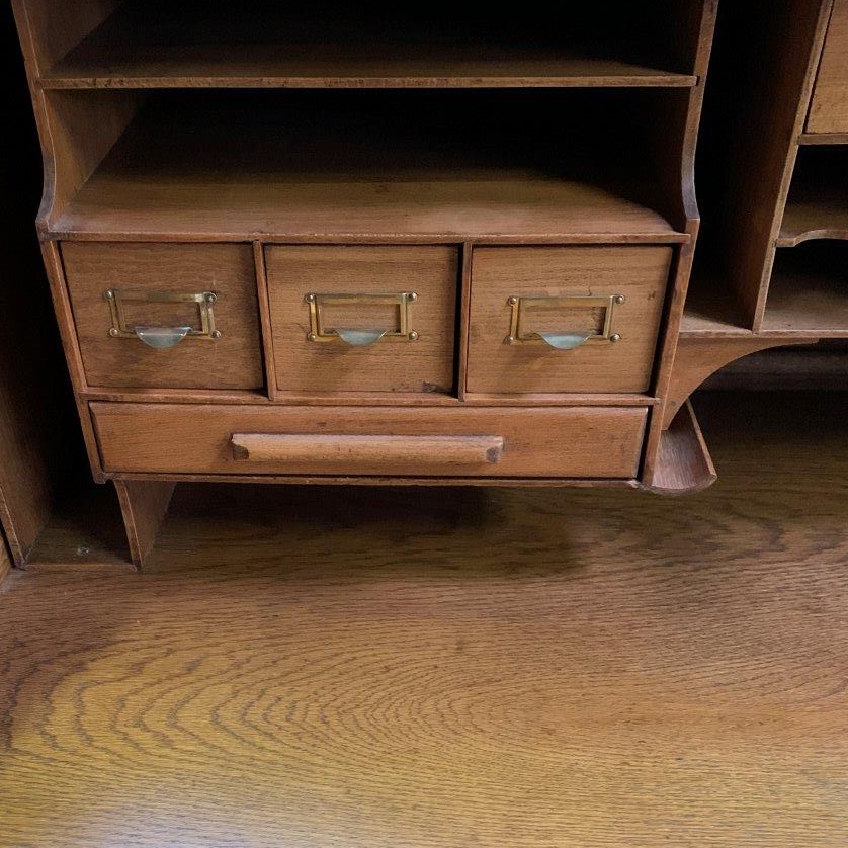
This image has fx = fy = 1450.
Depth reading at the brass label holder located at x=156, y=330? The z-distance from the camera to the brass label holder located at x=156, y=330 is 101 centimetres.
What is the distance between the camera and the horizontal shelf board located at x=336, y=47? From the viewpoint of this photo, the horizontal shelf board located at x=336, y=47 is 99 centimetres away.
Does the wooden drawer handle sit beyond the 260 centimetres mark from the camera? No.
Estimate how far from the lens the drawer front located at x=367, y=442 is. The camera depth at the drawer front located at x=367, y=442 is 106 centimetres.
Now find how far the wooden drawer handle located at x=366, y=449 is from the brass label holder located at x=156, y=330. The brass label holder located at x=156, y=330 and the wooden drawer handle located at x=366, y=449 are 17 centimetres apart.
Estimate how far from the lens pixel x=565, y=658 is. The distance from the camera to pixel x=565, y=658 is 110 centimetres.
